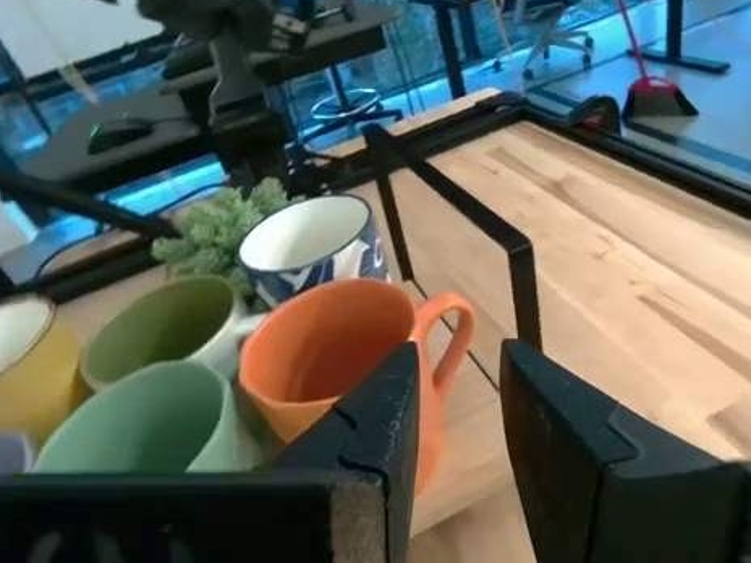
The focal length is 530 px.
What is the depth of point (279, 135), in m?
0.646
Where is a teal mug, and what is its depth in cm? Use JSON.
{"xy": [159, 426], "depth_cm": 26.6}
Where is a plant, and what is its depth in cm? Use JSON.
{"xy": [216, 222], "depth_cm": 40.8}
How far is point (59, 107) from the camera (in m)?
2.977
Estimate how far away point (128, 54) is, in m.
2.945
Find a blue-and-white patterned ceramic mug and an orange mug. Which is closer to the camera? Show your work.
Blue-and-white patterned ceramic mug: at (313, 245), depth ≈ 33.3 cm
Orange mug: at (327, 335), depth ≈ 28.8 cm
Comparison: 28.8 < 33.3
Closer to the camera: orange mug
